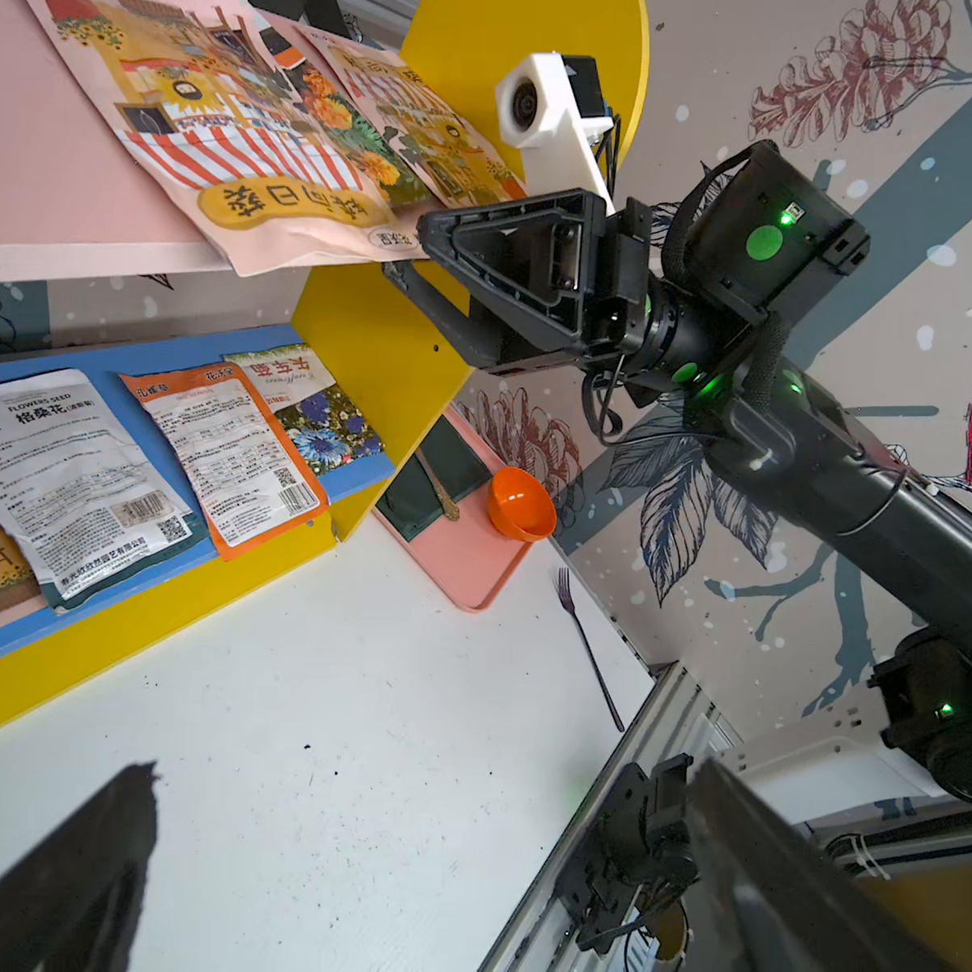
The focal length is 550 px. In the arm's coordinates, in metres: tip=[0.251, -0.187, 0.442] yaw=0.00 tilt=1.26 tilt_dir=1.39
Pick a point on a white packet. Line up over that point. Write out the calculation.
White packet: at (31, 440)
Spot straight below the gripper: (121, 957)
Error right in the picture ≈ -0.163 m
Error up in the picture ≈ 0.247 m
Picture right, in the arm's axes = (cos(yaw), sin(yaw)) = (cos(0.00), sin(0.00)) = (1.000, 0.000)
Picture up, in the arm's axes = (-sin(yaw), cos(yaw)) = (0.000, 1.000)
Move = error right × picture right + error up × picture up = -0.163 × (1.000, 0.000) + 0.247 × (0.000, 1.000) = (-0.163, 0.247) m
New position = tip + move = (0.251, -0.187) + (-0.163, 0.247) = (0.088, 0.060) m
Distance to move = √((-0.163)² + 0.247²) = 0.296 m
Lined up to begin with (within 0.02 m)? 0.296 ≥ 0.02, so no
